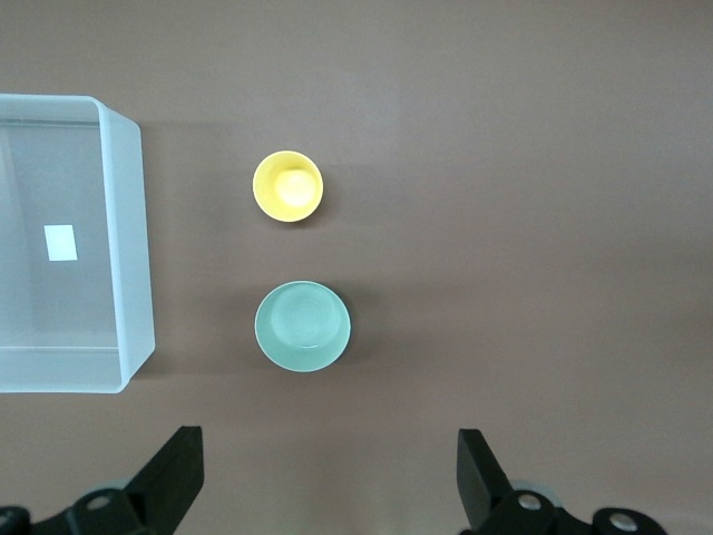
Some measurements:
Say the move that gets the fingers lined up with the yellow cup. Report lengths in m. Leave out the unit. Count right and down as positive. -0.081, -0.136
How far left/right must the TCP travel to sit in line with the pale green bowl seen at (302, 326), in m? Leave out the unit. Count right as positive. -0.069
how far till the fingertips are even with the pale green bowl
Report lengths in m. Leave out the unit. 0.425
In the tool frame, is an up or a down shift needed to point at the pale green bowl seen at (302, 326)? down
